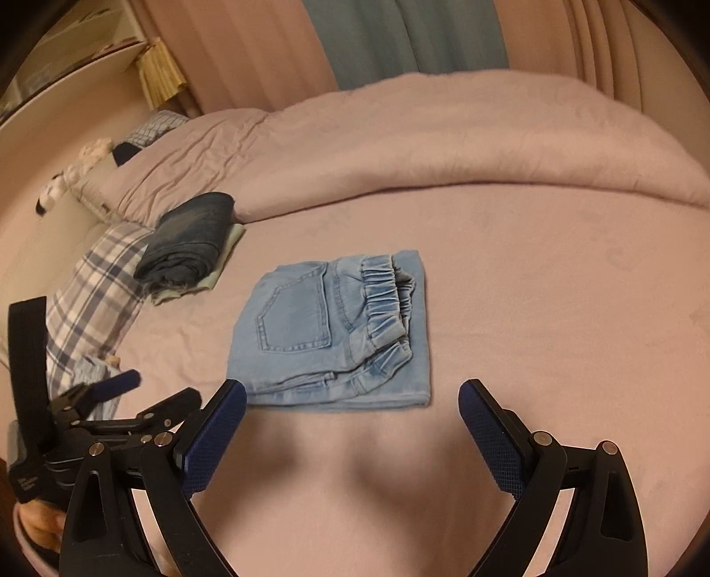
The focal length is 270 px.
the surface at (205,158)–the surface at (282,408) distance: 84.2cm
spatial distance the surface at (187,306) to the surface at (235,203): 24.0cm
Euclidean the surface at (162,352)–the surface at (330,271): 36.5cm
viewer distance to the surface at (162,352): 40.7cm
camera range to the surface at (235,203): 53.2cm
distance camera to the surface at (508,432): 7.1cm
